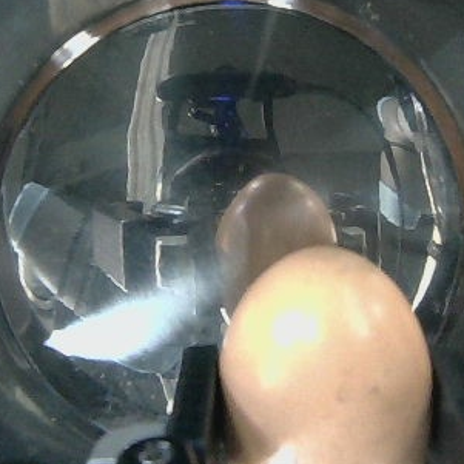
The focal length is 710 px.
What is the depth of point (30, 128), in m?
0.20
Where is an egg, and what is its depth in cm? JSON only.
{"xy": [324, 356], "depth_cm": 13.0}
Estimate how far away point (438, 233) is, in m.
0.21
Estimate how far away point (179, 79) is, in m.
0.20
